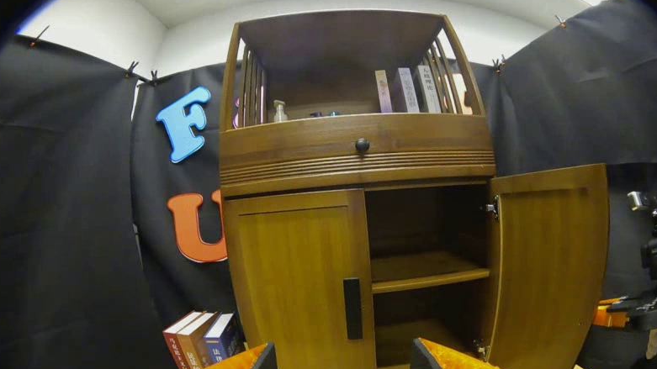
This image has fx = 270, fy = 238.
<question>Check which of the black handle located at (352, 308) and the inner shelf located at (422, 268) is farther from the camera. Reply in plain English.</question>
<answer>It would be the inner shelf.</answer>
<question>Find which of the spot at (526, 166) and the spot at (287, 220) lies farther from the camera. Reply in plain English.</question>
<answer>The spot at (526, 166) lies farther out.</answer>
<question>Kindly provide the distance between the wooden shoe cabinet located at (355, 153) and the black handle located at (352, 308). Reply in plain English.</question>
<answer>It's about 0.319 m.</answer>
<question>Tell me how far into the scene the wooden shoe cabinet located at (355, 153) sits, measured from the camera. Reply in plain English.</question>
<answer>The depth is 0.478 m.</answer>
<question>Quick one: the spot at (208, 148) or the spot at (319, 222), which is farther out from the camera? Reply in plain English.</question>
<answer>The spot at (208, 148), by depth.</answer>
<question>depth of the spot at (437, 123)
Reply in plain English.</question>
<answer>It's roughly 0.485 m from the lens.</answer>
